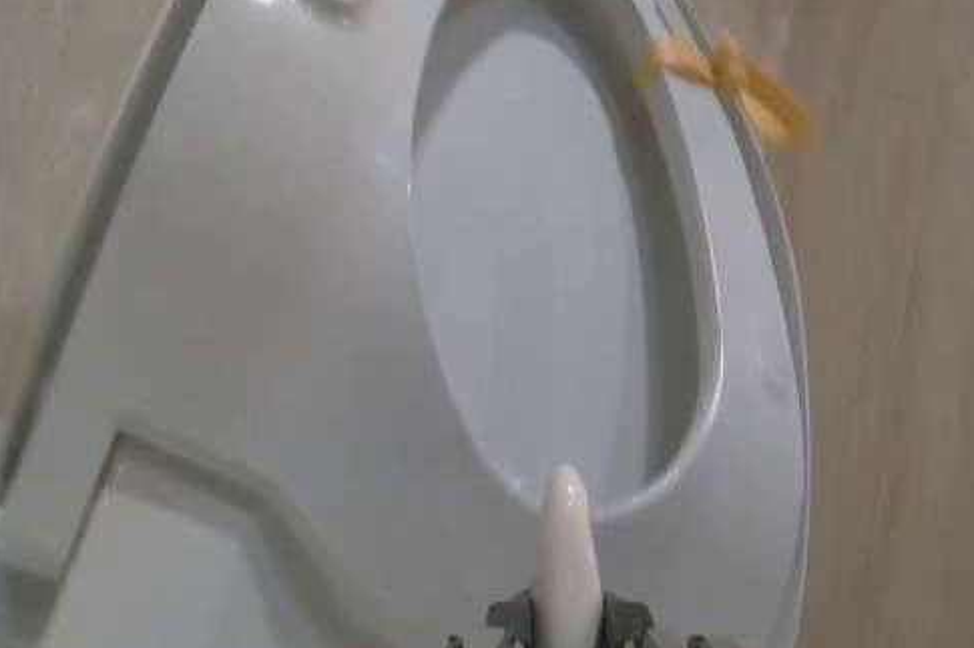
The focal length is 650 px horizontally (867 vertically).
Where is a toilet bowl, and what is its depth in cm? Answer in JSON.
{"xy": [404, 263], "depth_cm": 26.7}
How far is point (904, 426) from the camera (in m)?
0.692
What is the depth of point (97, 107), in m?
0.489
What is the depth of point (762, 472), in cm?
37.8
